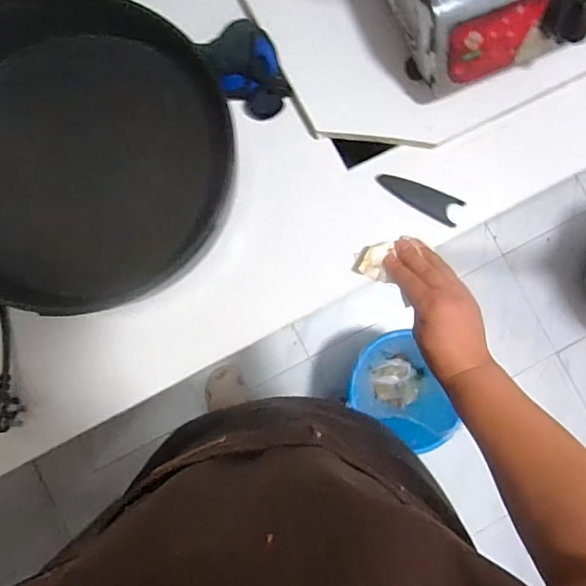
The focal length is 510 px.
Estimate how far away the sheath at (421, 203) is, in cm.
55.9
